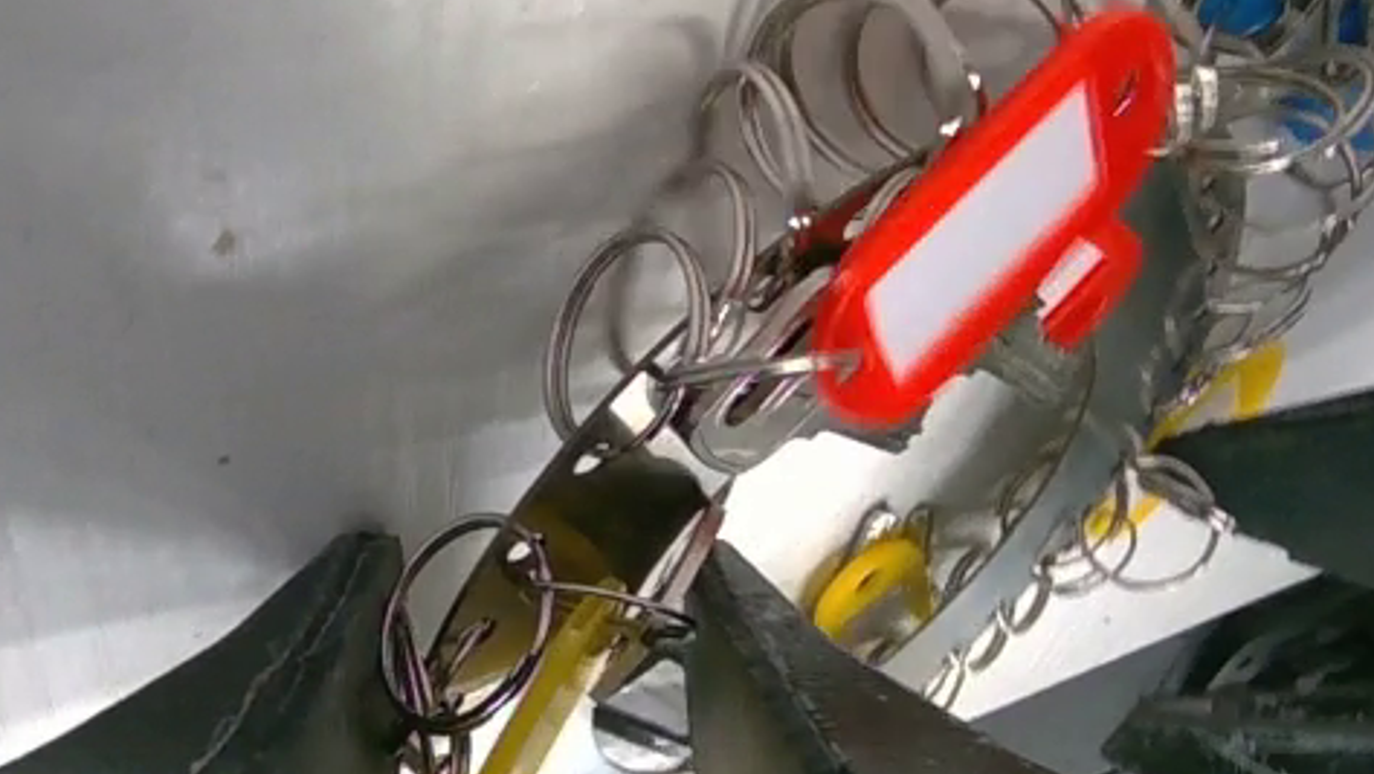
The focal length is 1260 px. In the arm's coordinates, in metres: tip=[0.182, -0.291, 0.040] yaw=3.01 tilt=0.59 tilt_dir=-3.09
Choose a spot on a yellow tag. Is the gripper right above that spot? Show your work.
Yellow tag: at (586, 633)
Going straight down, the gripper lands at: (544, 561)
Gap right in the picture ≈ -0.003 m
Gap up in the picture ≈ 0.004 m
Picture right, in the arm's axes = (cos(yaw), sin(yaw)) = (cos(3.01), sin(3.01)) = (-0.991, 0.131)
Picture up, in the arm's axes = (-sin(yaw), cos(yaw)) = (-0.131, -0.991)
Move = gap right × picture right + gap up × picture up = -0.003 × (-0.991, 0.131) + 0.004 × (-0.131, -0.991) = (0.002, -0.004) m
Goal = tip + move = (0.182, -0.291) + (0.002, -0.004) = (0.184, -0.295) m
Length of the move = √(0.002² + (-0.004)²) = 0.004 m
Lined up (within 0.02 m)? 0.004 < 0.02, so yes
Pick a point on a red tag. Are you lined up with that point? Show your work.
Red tag: at (1004, 233)
Going straight down, the gripper lands at: (544, 561)
Gap right in the picture ≈ 0.045 m
Gap up in the picture ≈ 0.040 m
Picture right, in the arm's axes = (cos(yaw), sin(yaw)) = (cos(3.01), sin(3.01)) = (-0.991, 0.131)
Picture up, in the arm's axes = (-sin(yaw), cos(yaw)) = (-0.131, -0.991)
Move = gap right × picture right + gap up × picture up = 0.045 × (-0.991, 0.131) + 0.040 × (-0.131, -0.991) = (-0.050, -0.034) m
Goal = tip + move = (0.182, -0.291) + (-0.050, -0.034) = (0.132, -0.325) m
Length of the move = √((-0.050)² + (-0.034)²) = 0.060 m
Lined up (within 0.02 m)? 0.060 ≥ 0.02, so no
